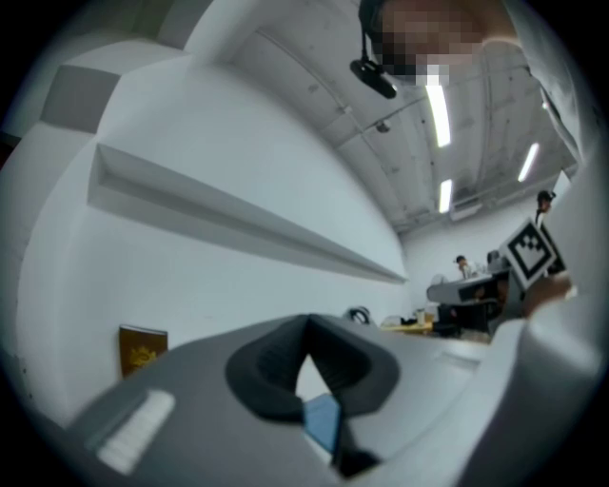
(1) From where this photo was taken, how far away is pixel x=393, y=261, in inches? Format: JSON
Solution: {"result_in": 89.6}
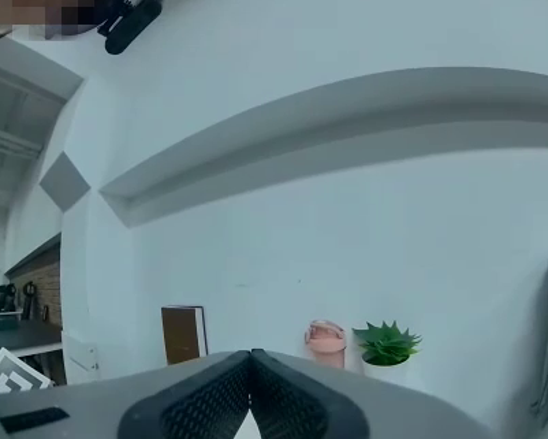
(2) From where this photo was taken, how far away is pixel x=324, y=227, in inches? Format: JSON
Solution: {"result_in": 21.1}
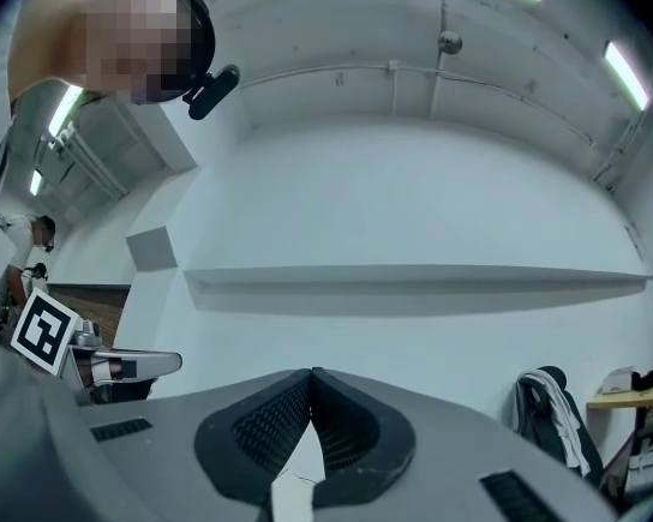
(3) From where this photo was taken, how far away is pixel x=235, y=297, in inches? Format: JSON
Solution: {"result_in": 30.8}
